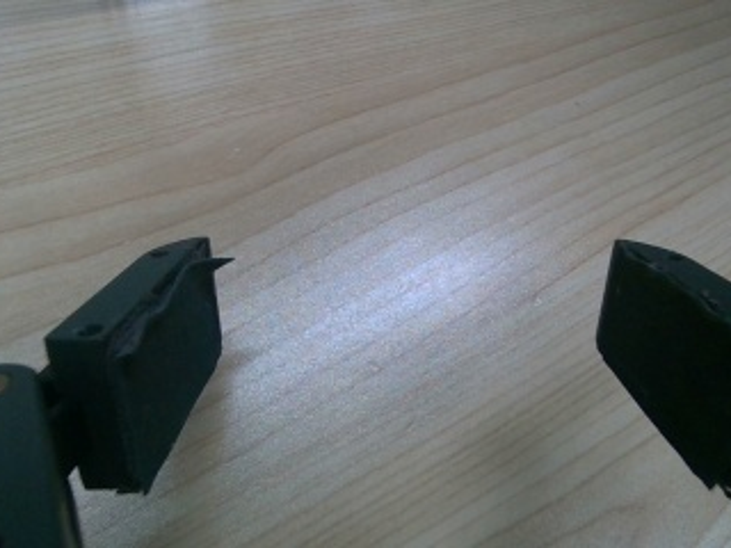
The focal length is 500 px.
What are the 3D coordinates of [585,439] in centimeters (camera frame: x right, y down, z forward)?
(5.5, 4.1, 12.1)

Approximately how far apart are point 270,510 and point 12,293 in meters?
0.076

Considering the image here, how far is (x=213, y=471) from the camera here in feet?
0.344

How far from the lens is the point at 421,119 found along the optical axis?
6.32 inches

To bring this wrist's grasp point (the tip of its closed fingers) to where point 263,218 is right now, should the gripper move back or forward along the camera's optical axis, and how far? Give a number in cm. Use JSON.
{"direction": "forward", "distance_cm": 2.3}

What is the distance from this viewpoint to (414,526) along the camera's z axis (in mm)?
106

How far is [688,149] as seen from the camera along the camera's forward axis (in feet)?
0.579

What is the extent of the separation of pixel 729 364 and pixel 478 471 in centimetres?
6.1

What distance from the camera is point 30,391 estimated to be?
0.065 m

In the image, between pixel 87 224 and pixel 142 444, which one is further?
pixel 87 224

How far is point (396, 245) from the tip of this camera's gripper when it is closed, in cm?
2.8

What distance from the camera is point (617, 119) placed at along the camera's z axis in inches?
6.97

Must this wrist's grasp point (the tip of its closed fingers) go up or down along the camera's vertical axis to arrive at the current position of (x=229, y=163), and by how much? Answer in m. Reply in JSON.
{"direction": "up", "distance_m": 0.033}

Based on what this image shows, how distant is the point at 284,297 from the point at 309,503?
1.88 inches

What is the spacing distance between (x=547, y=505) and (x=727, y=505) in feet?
0.157

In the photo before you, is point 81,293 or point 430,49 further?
point 430,49

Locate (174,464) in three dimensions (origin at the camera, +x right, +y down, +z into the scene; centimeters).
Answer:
(-4.0, 4.0, 10.4)

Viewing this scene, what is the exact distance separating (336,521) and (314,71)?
0.132 m

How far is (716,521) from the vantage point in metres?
0.117

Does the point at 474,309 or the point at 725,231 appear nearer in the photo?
the point at 474,309

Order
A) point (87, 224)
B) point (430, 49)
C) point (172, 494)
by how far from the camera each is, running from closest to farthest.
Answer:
point (172, 494) → point (87, 224) → point (430, 49)

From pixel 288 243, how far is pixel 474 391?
61 mm

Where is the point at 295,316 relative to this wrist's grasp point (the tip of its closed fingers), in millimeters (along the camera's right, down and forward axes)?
(-30, 8, 12)

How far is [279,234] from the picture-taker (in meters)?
0.133

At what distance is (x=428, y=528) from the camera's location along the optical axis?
10.6cm

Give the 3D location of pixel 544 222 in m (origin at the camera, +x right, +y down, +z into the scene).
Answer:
(0.055, -0.016, 0.150)

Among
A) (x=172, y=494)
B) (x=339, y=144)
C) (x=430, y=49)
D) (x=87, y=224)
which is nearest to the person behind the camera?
(x=172, y=494)
